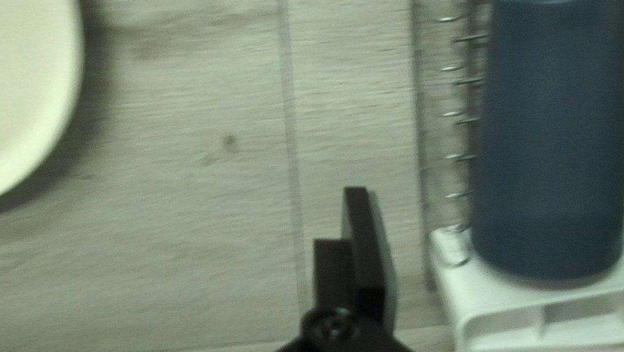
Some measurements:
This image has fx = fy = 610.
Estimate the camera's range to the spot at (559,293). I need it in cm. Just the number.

36.9

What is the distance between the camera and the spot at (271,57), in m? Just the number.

0.384

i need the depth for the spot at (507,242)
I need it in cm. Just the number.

36.5

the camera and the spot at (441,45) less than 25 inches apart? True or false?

true

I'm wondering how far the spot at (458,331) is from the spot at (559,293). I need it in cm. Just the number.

6.4

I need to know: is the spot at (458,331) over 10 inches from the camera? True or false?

true

